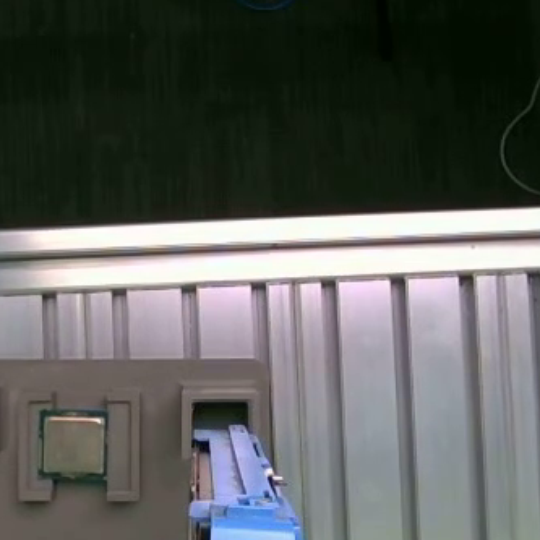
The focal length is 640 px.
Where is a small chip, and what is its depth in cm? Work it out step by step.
Position in the image: (72, 437)
Endpoints: (71, 479), (74, 412)
Apparent span = sqrt((74 - 71)^2 + (479 - 412)^2) = 67 px
Actual span ≈ 3.5 cm
Distance from the camera = focal length * actual span / apparent span = 640 * 3.5 / 67 = 33.4 cm
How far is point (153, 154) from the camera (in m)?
1.192
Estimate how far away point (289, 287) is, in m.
0.366
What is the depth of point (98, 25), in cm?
120.1
